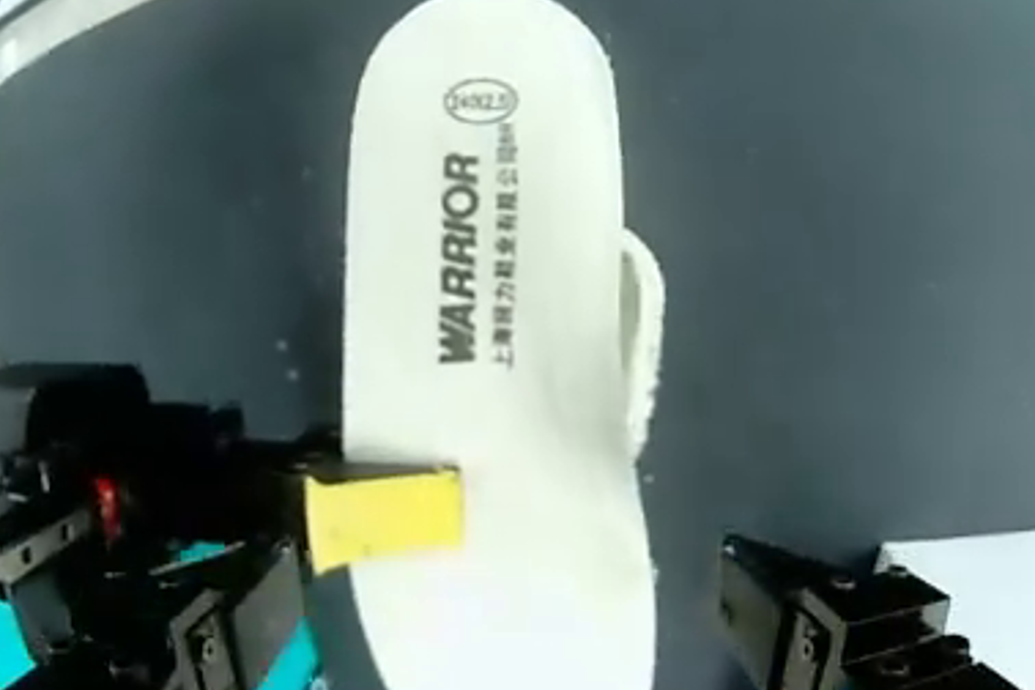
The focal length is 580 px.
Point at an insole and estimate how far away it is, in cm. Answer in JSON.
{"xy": [516, 639], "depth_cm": 14.8}
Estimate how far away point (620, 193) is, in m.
0.131
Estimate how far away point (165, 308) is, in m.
0.348
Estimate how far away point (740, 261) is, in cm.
27.1
